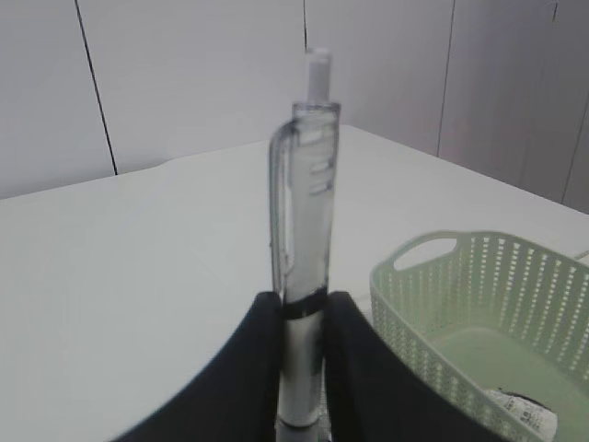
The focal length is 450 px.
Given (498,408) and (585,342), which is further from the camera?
(585,342)

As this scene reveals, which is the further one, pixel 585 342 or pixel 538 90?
pixel 538 90

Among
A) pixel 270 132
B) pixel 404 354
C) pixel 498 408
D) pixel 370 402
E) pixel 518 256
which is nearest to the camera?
pixel 370 402

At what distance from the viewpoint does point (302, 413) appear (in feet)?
0.38

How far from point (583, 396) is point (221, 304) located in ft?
1.03

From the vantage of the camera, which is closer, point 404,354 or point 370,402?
point 370,402

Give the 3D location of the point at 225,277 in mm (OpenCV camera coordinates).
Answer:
(-76, 79, 499)

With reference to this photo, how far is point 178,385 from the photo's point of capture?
14.52 inches

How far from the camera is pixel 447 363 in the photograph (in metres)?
0.26

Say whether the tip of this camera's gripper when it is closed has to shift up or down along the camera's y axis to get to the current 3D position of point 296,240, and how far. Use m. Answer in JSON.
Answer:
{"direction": "up", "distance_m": 0.024}

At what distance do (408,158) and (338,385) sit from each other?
2.399 feet

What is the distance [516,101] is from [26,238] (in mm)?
1213

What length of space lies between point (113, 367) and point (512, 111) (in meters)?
1.23

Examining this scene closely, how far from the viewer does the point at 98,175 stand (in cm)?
79.9

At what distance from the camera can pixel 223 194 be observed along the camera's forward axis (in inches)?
27.31

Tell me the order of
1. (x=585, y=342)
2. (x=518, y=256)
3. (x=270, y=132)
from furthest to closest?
(x=270, y=132) > (x=518, y=256) > (x=585, y=342)

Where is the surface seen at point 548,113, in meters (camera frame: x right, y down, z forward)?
(0.749, -0.271, 1.348)

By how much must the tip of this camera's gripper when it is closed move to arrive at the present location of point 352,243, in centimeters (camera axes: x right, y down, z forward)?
(6.7, 1.5, 43.1)

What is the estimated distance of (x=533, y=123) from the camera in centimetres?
133.6

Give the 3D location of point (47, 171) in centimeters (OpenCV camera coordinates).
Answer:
(-41.1, -5.6, 75.8)

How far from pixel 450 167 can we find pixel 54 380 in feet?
2.04

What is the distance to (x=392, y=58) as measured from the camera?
3.278 feet

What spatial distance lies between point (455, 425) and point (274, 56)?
862 mm

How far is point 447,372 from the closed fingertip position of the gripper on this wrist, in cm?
17.3

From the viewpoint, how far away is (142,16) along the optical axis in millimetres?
734

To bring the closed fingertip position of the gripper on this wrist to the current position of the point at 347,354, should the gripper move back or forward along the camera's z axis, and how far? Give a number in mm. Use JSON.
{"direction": "back", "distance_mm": 34}

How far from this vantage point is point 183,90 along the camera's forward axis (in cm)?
81.0
